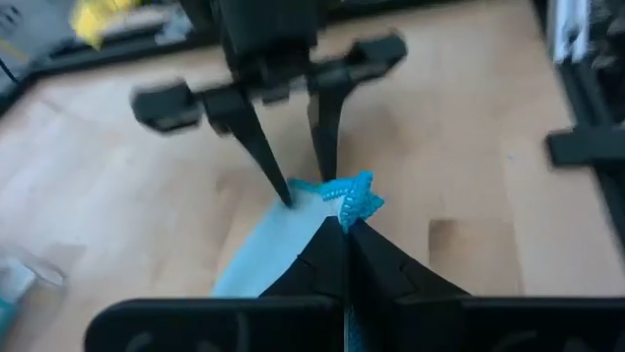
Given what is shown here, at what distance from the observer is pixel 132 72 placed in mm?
466

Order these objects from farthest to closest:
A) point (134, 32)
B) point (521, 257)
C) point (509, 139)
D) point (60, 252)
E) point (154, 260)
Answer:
point (134, 32) > point (60, 252) > point (154, 260) > point (509, 139) > point (521, 257)

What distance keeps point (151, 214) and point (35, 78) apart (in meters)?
0.472

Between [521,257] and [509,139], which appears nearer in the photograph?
[521,257]

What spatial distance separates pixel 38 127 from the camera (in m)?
0.449

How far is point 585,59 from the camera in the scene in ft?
0.780

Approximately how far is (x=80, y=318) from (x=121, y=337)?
26.5 centimetres

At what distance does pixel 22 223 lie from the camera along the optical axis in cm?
32.6

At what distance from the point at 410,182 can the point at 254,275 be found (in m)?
0.123

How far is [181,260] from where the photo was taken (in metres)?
0.240

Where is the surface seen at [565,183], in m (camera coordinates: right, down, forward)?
(0.152, 0.005, 0.188)

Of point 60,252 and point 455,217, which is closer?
point 455,217

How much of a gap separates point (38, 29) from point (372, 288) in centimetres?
498.3

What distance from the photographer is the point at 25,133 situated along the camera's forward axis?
0.450 meters

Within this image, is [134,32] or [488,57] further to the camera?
[134,32]

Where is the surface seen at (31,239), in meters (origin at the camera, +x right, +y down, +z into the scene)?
(-0.272, 0.061, 0.306)

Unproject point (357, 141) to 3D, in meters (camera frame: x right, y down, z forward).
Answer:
(0.036, -0.028, 0.258)

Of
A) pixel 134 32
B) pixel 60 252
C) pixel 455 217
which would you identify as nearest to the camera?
pixel 455 217

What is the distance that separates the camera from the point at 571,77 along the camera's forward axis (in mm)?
232

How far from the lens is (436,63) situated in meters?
0.286

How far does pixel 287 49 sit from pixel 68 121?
1.292 feet

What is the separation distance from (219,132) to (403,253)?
0.539 ft

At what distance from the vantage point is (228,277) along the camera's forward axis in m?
0.217
